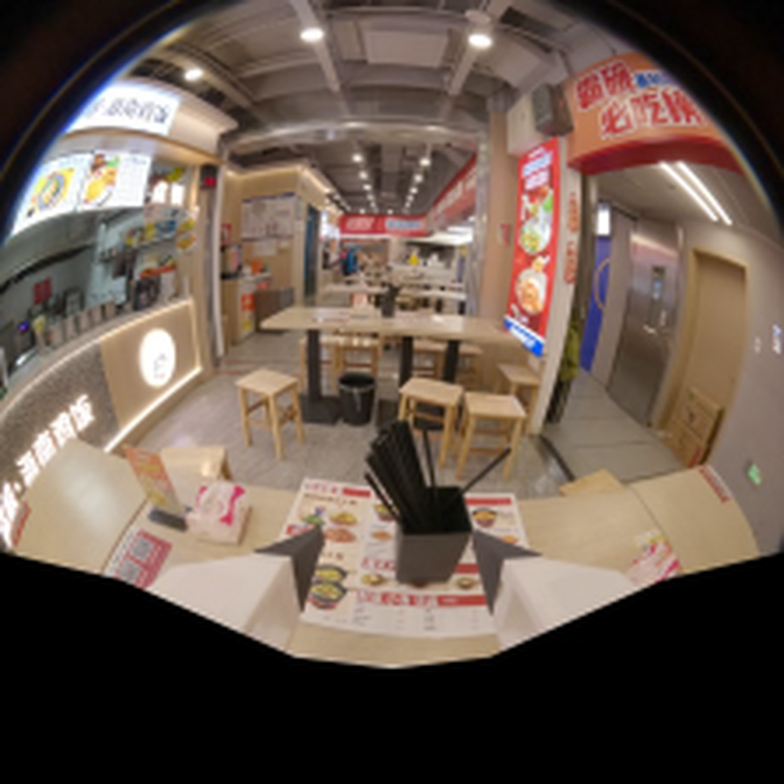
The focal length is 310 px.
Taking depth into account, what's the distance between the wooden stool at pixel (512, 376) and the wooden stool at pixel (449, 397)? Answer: 68.4 cm
